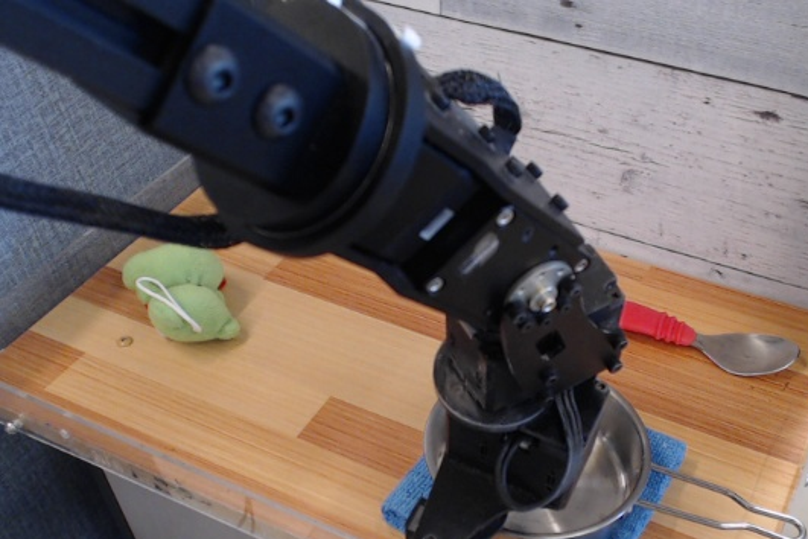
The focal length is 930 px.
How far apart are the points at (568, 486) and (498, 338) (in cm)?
7.1
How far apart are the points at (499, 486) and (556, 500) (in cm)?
2.0
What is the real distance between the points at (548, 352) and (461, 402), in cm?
3.6
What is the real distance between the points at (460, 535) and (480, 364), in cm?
7.3
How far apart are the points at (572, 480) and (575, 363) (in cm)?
5.3
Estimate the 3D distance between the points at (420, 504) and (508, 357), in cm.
11.0
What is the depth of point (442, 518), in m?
0.313
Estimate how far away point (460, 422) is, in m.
0.300
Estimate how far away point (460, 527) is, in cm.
31.1
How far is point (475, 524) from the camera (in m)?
0.312
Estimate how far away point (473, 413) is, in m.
0.283
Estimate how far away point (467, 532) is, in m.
0.310
